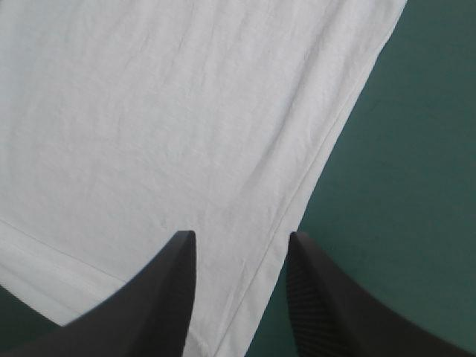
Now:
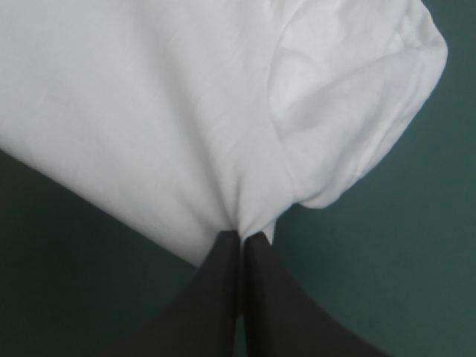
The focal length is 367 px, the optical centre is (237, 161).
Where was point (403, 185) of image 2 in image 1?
out of view
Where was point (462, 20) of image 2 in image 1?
out of view
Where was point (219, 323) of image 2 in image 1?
on the gripper
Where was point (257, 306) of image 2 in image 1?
on the gripper
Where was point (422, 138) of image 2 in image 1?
out of view
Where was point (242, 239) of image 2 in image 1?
on the gripper
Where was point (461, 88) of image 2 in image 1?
out of view
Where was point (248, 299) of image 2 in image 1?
on the gripper
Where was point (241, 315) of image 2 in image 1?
on the gripper
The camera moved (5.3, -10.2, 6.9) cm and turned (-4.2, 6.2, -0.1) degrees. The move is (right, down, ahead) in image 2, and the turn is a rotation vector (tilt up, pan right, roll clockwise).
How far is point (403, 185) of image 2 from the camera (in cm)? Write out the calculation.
Same point in image 1: out of view, so can't triangulate
Estimated depth ~ 21.5 cm
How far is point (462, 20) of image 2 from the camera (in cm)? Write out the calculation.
Same point in image 1: out of view, so can't triangulate
Estimated depth ~ 22.5 cm
